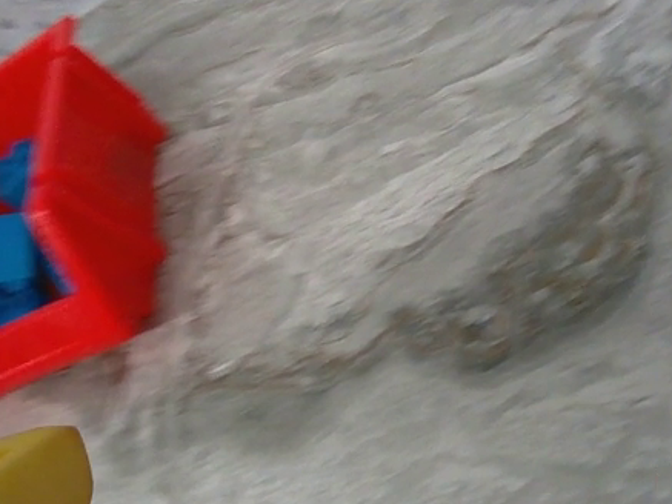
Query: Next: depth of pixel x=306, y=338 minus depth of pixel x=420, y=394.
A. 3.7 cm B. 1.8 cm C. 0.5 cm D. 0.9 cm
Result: A
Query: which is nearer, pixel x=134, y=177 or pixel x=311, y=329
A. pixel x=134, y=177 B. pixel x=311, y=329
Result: B
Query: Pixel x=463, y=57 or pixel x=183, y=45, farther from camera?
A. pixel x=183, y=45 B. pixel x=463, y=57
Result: A
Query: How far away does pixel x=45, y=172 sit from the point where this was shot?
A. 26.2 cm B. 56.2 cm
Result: A
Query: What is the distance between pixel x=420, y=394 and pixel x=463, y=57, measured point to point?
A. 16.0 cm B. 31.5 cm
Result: A
